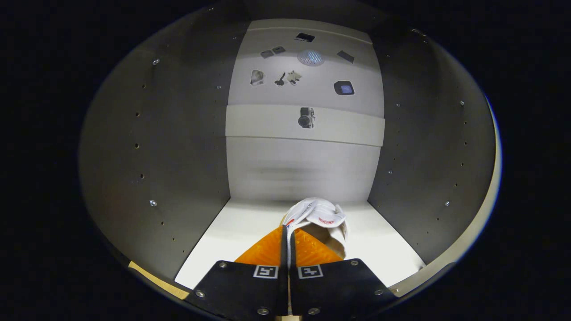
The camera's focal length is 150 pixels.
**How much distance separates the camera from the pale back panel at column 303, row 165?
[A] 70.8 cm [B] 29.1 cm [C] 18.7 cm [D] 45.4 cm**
B

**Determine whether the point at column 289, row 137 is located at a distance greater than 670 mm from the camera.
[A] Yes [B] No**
B

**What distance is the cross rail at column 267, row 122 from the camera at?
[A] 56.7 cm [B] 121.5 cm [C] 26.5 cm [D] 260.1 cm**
C

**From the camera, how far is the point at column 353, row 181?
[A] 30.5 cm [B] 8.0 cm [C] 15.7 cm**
A

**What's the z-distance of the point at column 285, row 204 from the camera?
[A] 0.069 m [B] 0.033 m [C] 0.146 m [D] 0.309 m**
D

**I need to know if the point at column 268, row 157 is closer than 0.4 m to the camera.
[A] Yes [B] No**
A

